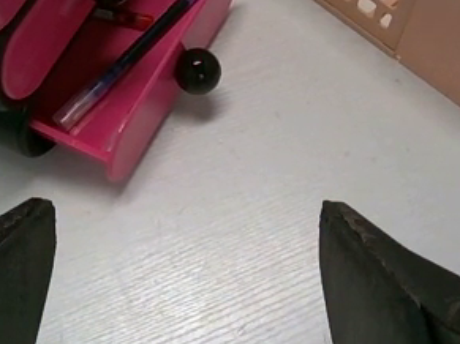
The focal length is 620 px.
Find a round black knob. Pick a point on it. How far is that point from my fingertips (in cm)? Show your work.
Where the fingertips would meet: at (183, 214), depth: about 14.9 cm
Round black knob: at (198, 68), depth: about 39.3 cm
Ahead = object depth - fingertip depth = 39.3 - 14.9 = 24.4 cm
Right of the fingertips: about 0.0 cm
Down from the fingertips: about -6.5 cm
Straight-line distance = sqrt(ahead^2 + right^2 + down^2) = sqrt(24.4^2 + 0.0^2 + (-6.5)^2) = 25.3 cm
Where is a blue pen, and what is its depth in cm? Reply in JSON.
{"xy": [79, 106], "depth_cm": 40.4}
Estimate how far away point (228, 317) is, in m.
0.365
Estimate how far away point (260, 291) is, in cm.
37.2
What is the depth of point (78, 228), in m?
0.391
